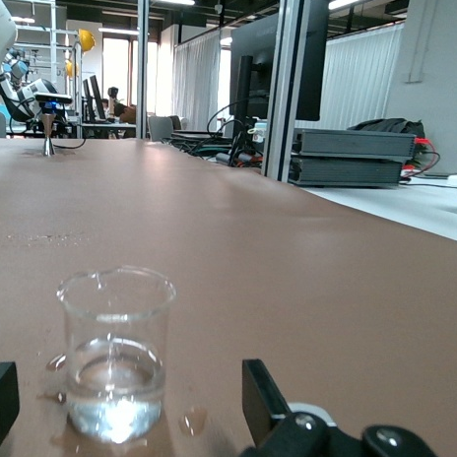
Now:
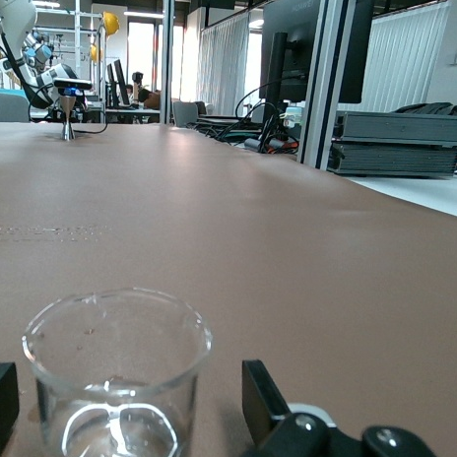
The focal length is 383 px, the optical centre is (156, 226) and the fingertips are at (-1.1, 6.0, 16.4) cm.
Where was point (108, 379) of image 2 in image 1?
[110, 332]
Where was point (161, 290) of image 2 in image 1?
[144, 267]
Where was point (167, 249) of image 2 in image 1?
[148, 251]
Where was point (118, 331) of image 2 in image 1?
[115, 297]
